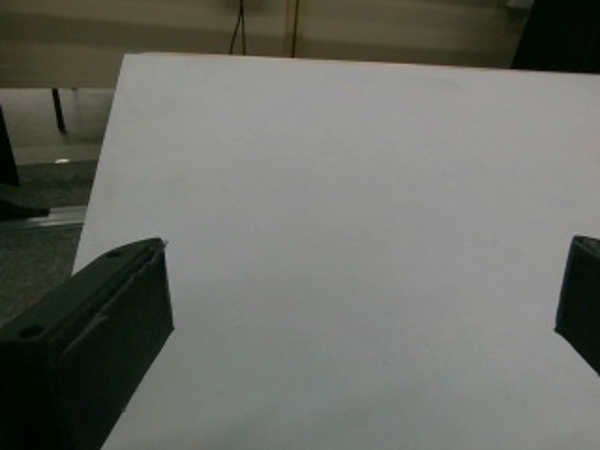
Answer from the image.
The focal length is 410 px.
**does point (x=205, y=195) sit closer to the lens than point (x=353, y=263) does**
no

**Please identify which of point (x=580, y=368) and point (x=312, y=141) is nearest the camera. Use a full sentence.**
Depth-wise, of point (x=580, y=368) and point (x=312, y=141), the nearer is point (x=580, y=368).

**which is nearer, point (x=255, y=424) or point (x=165, y=117)
Use a full sentence.**
Checking point (x=255, y=424) against point (x=165, y=117), the one with less depth is point (x=255, y=424).

**From where this photo was taken, how far away is point (x=197, y=227)? Use a full sentence.**
From where the picture was taken, point (x=197, y=227) is about 0.202 m away.

**Point (x=197, y=227) from point (x=255, y=424), distance? Use a full sentence.**
The real-world distance between point (x=197, y=227) and point (x=255, y=424) is approximately 0.101 m.

**Find the distance between point (x=165, y=117) and point (x=205, y=195). Use a full sentence.**
The actual distance between point (x=165, y=117) and point (x=205, y=195) is close to 0.101 m.

